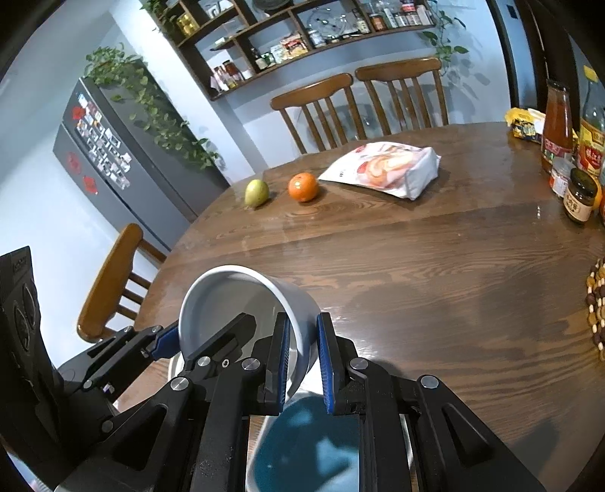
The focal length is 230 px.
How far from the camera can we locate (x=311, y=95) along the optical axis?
36.95 inches

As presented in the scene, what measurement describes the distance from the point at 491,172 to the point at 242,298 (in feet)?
1.468

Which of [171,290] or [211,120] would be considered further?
[211,120]

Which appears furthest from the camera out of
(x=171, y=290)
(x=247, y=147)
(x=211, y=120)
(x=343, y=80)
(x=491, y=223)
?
(x=247, y=147)

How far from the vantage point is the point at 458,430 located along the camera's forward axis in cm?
4.3

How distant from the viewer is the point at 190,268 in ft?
1.642

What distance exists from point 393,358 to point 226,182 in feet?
5.275

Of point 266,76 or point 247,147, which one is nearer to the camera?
point 266,76

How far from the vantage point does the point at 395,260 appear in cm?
28.6

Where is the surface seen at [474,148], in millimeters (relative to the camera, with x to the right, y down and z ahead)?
(366, -232, 348)

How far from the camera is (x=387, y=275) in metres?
0.278

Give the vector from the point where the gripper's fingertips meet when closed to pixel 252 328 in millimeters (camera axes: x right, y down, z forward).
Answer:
(-31, 6, 7)

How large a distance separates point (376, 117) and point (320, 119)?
1.115ft

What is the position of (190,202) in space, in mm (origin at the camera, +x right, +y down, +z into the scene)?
(-659, -341, 1263)

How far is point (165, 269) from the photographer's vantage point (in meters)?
0.565

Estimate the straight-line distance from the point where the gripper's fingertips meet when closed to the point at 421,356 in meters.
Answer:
0.153

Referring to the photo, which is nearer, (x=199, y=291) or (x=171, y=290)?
(x=199, y=291)

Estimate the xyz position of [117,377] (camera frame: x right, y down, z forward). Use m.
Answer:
(-0.104, 0.067, 0.089)

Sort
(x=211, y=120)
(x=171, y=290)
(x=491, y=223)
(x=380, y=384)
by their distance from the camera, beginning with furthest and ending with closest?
(x=211, y=120)
(x=171, y=290)
(x=491, y=223)
(x=380, y=384)

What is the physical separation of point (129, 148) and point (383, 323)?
133.3 cm

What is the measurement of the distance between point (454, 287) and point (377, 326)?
0.337 ft

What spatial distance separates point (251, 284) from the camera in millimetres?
139

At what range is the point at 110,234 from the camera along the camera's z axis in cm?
140.9

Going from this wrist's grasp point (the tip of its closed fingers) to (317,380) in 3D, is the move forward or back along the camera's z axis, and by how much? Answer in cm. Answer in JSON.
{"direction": "forward", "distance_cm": 10.0}

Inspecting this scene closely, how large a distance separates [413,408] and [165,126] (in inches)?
59.49

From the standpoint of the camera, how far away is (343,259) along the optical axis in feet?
1.068

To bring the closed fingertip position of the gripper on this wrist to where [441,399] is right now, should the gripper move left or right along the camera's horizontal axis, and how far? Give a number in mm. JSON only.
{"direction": "right", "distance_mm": 45}
